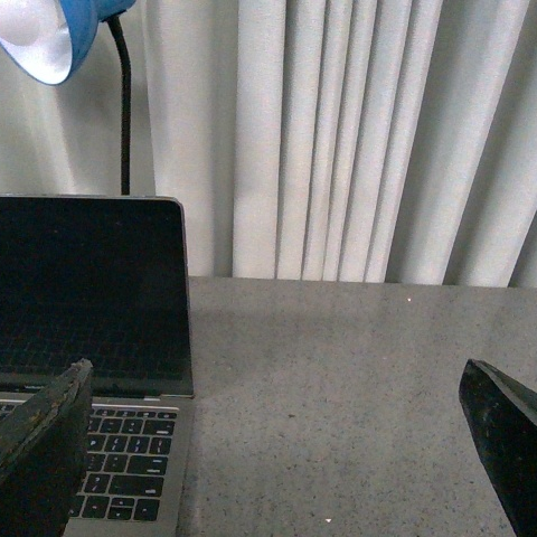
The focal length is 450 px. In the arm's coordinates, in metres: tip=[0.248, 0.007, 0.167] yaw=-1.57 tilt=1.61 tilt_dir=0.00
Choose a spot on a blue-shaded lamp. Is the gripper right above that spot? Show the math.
Blue-shaded lamp: at (59, 34)
Where the gripper would land: below the picture
Gap right in the picture ~ -0.149 m
Gap up in the picture ~ 0.324 m
Picture right, in the arm's axes = (cos(yaw), sin(yaw)) = (cos(-1.57), sin(-1.57)) = (0.001, -1.000)
Picture up, in the arm's axes = (-sin(yaw), cos(yaw)) = (1.000, 0.001)
Move = gap right * picture right + gap up * picture up = -0.149 * (0.001, -1.000) + 0.324 * (1.000, 0.001) = (0.324, 0.149) m
New position = tip + move = (0.248, 0.007) + (0.324, 0.149) = (0.572, 0.156) m
Length of the move = sqrt(0.324**2 + 0.149**2) = 0.357 m
Lined up (within 0.02 m)? 0.357 >= 0.02, so no
